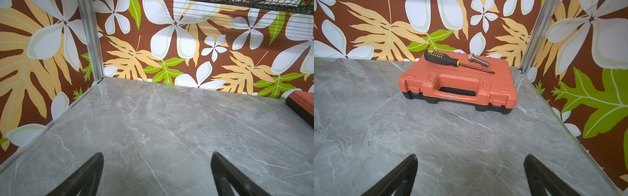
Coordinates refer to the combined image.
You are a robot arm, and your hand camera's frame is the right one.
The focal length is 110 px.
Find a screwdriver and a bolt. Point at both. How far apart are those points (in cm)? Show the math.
Screwdriver: at (448, 60), depth ≈ 28.5 cm
Bolt: at (478, 59), depth ≈ 31.4 cm
Offset in the image plane ≈ 8.1 cm
Depth offset = 31.4 - 28.5 = 2.9 cm
Distance = sqrt(offset in the image plane^2 + depth offset^2) = sqrt(8.1^2 + 2.9^2) = 8.6 cm
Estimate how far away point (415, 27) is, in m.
0.39
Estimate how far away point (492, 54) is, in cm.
47.2
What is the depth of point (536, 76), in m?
0.45
